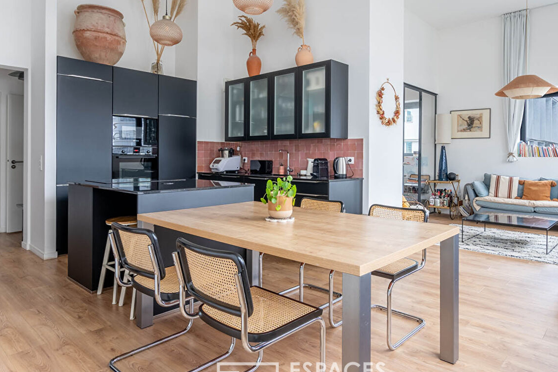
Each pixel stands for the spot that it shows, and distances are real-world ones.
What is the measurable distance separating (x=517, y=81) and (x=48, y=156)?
5.70 metres

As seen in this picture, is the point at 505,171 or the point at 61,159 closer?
the point at 61,159

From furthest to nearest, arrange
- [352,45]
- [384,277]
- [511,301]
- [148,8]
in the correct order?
[148,8] → [352,45] → [511,301] → [384,277]

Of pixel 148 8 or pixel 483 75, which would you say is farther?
pixel 483 75

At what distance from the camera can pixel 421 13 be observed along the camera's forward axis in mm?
6321

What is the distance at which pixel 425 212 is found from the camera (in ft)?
8.30

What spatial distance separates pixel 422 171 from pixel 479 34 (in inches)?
111

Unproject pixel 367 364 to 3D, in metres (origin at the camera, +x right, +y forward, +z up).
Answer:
(0.32, 1.36, -0.64)

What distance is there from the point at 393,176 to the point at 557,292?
2113mm

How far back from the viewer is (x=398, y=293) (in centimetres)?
308

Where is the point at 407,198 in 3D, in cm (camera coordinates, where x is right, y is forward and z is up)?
(245, 690, -23)

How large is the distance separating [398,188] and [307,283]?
6.67 feet

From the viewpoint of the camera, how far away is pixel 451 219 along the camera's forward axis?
6.60 m

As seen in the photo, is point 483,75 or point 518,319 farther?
point 483,75

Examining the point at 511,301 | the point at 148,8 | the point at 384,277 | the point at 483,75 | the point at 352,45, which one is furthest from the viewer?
the point at 483,75

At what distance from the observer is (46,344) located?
243cm

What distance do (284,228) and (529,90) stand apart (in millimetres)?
4361

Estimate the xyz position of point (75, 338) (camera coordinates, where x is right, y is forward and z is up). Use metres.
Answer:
(-1.24, 2.50, -0.93)

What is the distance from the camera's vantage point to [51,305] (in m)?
3.05

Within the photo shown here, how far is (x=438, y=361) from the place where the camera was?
2049 mm

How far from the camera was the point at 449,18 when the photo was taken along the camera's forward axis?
21.3 ft

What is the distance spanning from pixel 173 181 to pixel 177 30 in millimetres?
1530

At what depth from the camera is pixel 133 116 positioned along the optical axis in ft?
16.3
